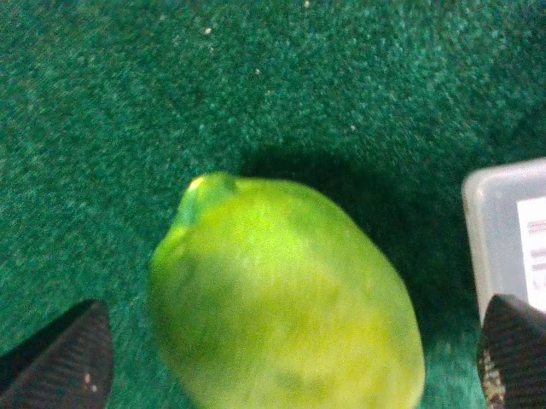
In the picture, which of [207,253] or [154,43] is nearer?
[207,253]

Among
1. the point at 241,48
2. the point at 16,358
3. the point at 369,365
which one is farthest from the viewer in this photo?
the point at 241,48

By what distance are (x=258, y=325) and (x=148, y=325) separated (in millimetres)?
77

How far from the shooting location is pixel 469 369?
0.573 feet

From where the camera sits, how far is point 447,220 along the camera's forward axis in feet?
0.55

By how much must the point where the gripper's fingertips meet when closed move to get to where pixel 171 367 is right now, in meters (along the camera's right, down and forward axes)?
(-0.029, 0.008, 0.001)

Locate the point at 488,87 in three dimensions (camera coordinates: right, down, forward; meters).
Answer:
(0.064, -0.037, 0.159)

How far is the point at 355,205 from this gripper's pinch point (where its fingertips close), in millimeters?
57

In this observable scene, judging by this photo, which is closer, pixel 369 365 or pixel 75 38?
pixel 369 365

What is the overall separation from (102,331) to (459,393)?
12.2 cm

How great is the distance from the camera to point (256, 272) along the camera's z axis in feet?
0.38

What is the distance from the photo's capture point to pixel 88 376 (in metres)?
0.11

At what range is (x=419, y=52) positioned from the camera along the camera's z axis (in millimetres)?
158

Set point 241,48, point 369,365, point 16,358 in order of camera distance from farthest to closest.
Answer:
point 241,48 > point 369,365 > point 16,358

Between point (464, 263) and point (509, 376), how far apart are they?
6.3 centimetres

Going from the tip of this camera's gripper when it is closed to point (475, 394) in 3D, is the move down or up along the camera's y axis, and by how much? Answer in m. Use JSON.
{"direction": "down", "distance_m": 0.033}

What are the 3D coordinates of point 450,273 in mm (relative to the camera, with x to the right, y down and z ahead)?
(56, 22, 169)

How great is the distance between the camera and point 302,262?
0.12 metres

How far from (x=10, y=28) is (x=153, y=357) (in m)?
0.12

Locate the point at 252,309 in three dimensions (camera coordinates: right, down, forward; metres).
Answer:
(-0.006, 0.022, 0.113)

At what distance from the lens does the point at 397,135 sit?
0.16 metres

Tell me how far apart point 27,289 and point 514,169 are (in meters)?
0.16

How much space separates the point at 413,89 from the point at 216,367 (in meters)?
0.10

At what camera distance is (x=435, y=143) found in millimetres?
162

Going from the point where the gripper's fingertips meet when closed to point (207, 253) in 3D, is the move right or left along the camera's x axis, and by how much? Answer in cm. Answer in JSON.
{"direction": "left", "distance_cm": 2.0}

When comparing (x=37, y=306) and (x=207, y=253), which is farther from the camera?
(x=37, y=306)

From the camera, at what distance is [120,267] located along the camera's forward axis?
0.567 feet
